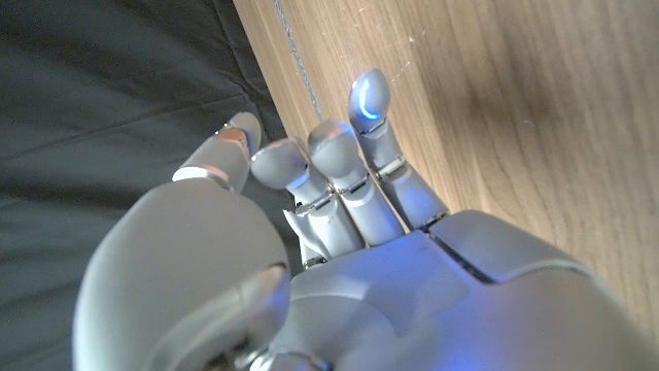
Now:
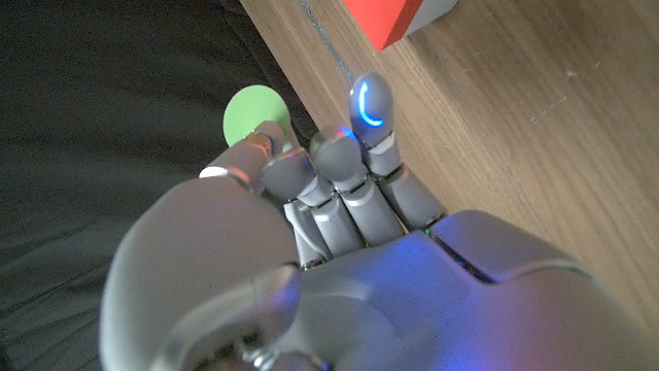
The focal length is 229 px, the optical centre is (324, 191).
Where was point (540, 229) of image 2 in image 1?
hidden
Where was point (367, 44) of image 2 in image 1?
out of view
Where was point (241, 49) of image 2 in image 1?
out of view
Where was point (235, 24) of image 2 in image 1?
out of view
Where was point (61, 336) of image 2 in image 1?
out of view
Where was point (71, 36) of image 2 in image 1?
out of view
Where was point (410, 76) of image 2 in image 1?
[323, 28]
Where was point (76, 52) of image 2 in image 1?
out of view
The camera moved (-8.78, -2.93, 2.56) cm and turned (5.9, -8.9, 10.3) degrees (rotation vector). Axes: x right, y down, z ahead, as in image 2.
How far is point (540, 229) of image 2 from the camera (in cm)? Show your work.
Same point in image 1: hidden, so can't triangulate
Estimated depth ≈ 23.0 cm
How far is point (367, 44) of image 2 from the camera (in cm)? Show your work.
Same point in image 1: out of view, so can't triangulate
Estimated depth ≈ 30.4 cm
